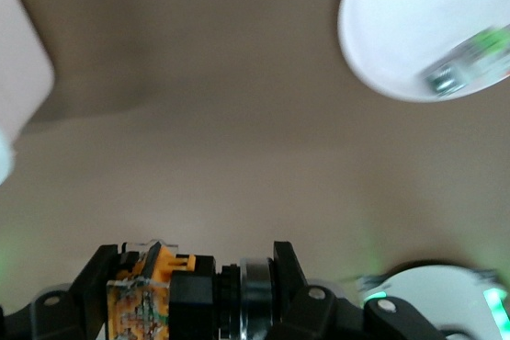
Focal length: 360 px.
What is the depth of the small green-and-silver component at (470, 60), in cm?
33.1
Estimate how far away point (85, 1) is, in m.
0.358
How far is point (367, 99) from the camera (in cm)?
37.9
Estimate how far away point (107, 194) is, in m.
0.530
